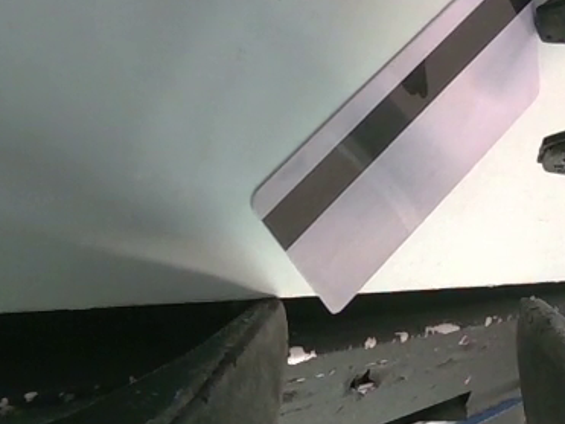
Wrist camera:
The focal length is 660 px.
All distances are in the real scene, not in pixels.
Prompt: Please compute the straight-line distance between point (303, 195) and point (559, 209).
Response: 0.149 m

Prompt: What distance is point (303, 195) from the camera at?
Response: 0.134 m

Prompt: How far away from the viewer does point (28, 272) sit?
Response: 0.102 m

